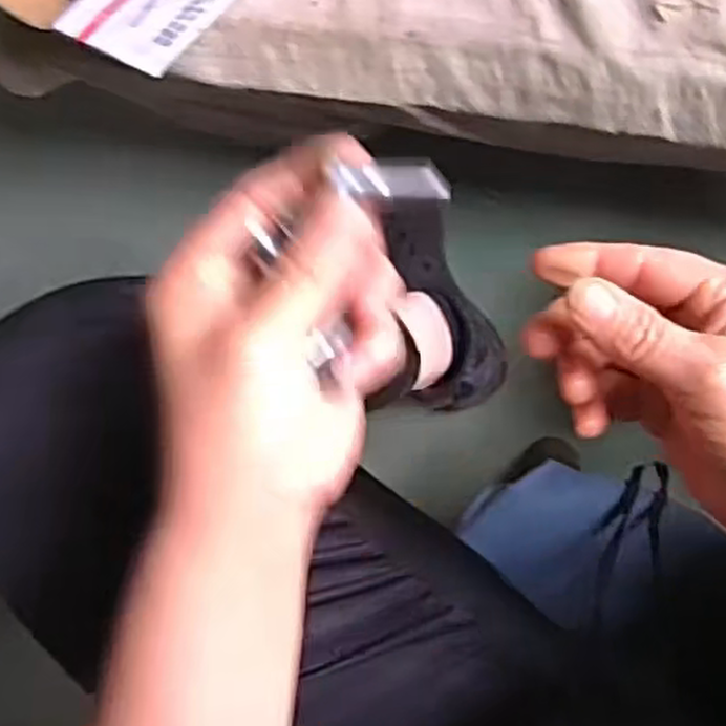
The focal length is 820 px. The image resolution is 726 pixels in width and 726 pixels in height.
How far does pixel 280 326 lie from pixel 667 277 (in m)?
0.129

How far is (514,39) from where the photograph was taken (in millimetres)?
400

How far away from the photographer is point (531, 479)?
22.18 inches

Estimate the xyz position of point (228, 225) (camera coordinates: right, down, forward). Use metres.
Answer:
(-0.041, -0.046, 0.277)

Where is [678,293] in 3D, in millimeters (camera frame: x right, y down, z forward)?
(108, -23, 267)

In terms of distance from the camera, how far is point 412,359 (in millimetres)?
603

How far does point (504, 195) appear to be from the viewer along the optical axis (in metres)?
0.726

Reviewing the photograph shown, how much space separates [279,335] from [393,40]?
236 millimetres

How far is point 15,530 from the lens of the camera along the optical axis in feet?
1.284

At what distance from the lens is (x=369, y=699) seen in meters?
0.424

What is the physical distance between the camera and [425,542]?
1.584ft

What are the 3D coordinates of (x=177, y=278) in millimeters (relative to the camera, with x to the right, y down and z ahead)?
(-55, -28, 276)

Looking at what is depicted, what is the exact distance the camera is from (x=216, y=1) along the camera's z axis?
44.2 centimetres

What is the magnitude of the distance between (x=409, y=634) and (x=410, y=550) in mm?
42

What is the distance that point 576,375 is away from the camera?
0.280 metres

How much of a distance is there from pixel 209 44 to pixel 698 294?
12.58 inches
